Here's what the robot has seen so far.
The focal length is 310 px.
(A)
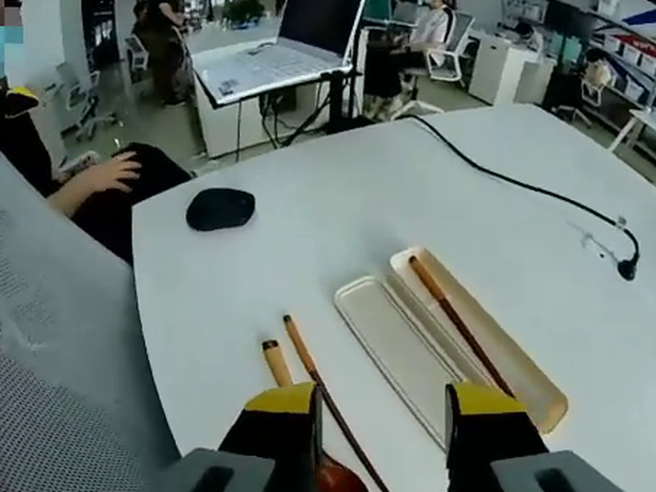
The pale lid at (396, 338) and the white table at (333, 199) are 22 cm apart.
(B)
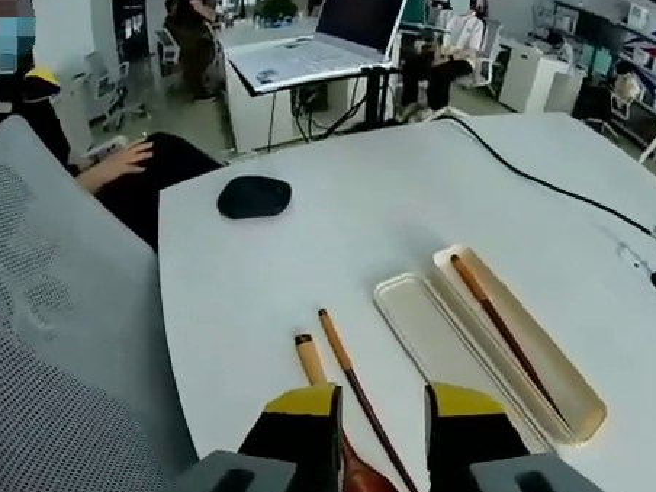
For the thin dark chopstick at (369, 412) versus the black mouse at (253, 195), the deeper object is the black mouse.
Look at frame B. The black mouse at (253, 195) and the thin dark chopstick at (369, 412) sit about 28 cm from each other.
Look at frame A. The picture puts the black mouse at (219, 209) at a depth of 38 cm.
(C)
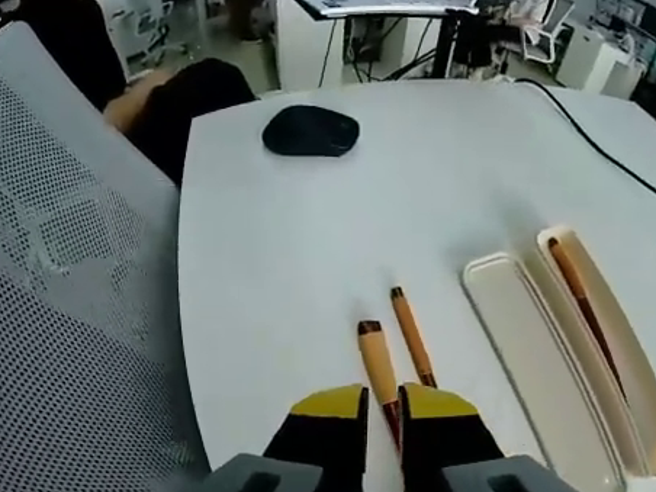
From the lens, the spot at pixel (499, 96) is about 40 cm away.
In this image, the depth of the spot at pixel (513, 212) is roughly 25 cm.
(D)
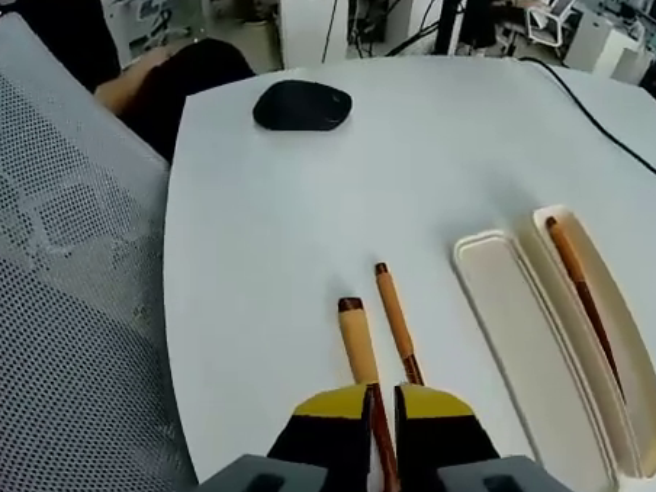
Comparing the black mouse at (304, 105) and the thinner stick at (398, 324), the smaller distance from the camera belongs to the thinner stick.
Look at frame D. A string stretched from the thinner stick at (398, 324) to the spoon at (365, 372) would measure 4 cm.
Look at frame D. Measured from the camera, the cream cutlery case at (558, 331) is 16 cm away.
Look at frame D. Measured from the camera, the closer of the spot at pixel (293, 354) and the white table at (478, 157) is the spot at pixel (293, 354).
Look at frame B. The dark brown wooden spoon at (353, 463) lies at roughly 18 cm from the camera.
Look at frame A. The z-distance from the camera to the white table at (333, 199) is 43 cm.
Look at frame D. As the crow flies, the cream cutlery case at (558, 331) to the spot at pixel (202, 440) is 25 cm.
